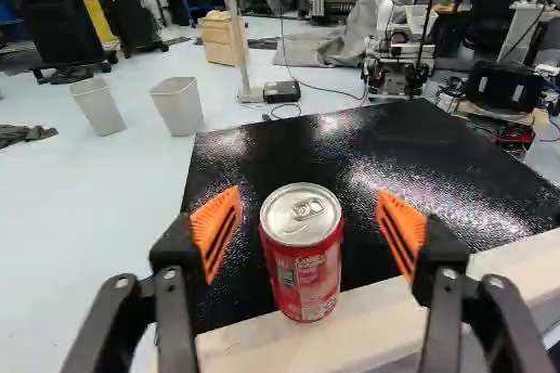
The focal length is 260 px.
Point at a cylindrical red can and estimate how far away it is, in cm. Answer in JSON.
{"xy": [302, 213], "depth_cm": 17.6}
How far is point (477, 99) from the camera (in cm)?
142.9
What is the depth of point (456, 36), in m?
2.561
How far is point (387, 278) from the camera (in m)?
0.241
